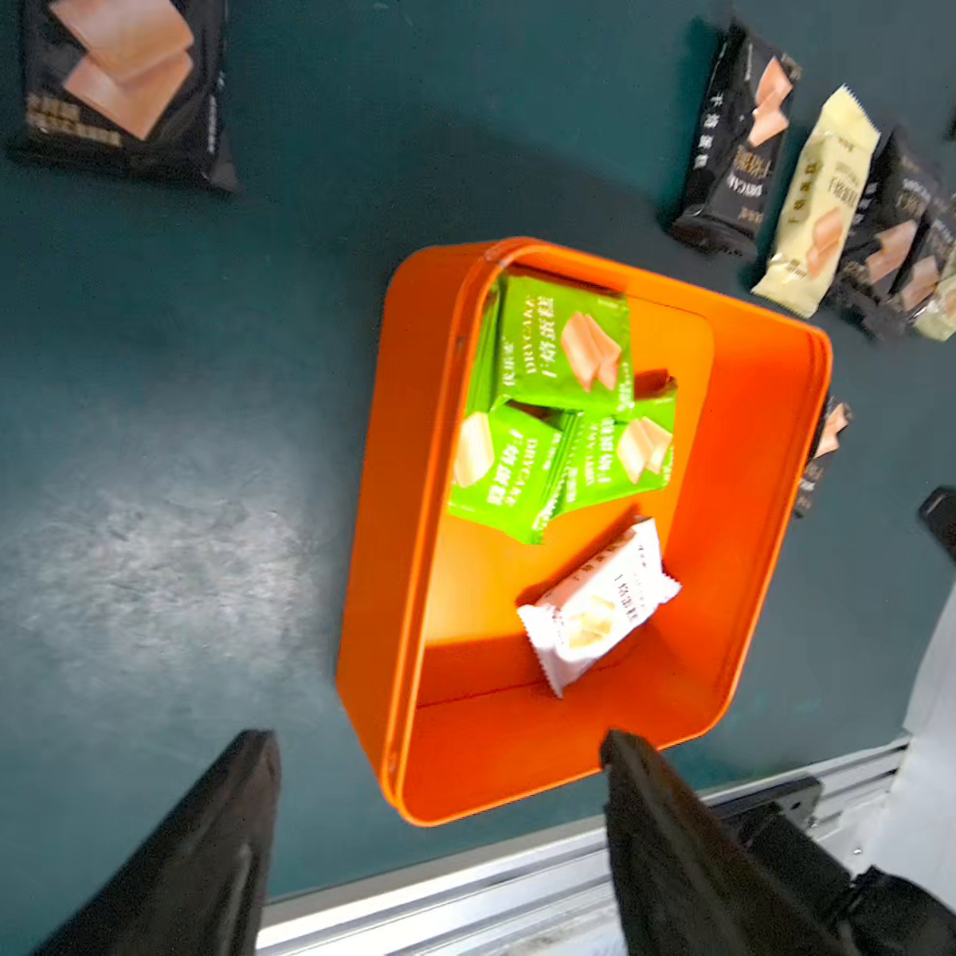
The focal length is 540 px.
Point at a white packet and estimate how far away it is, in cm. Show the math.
Position in the image: (605, 599)
Opposite edges: (536, 654), (661, 563)
Span in pixels = √((661 - 536)² + (654 - 563)²) = 155 px
Real span ≈ 7.6 cm
Depth = focal length × real span / span in pixels = 540 × 7.6 / 155 = 26.5 cm
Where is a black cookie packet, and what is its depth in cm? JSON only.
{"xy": [123, 61], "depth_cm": 12.7}
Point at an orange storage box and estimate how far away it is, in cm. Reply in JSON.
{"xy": [468, 731], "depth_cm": 23.2}
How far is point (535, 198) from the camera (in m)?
0.205
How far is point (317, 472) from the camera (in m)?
0.192
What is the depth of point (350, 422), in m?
0.193
